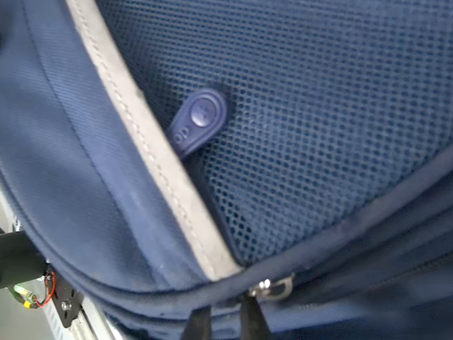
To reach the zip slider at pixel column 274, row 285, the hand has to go right.
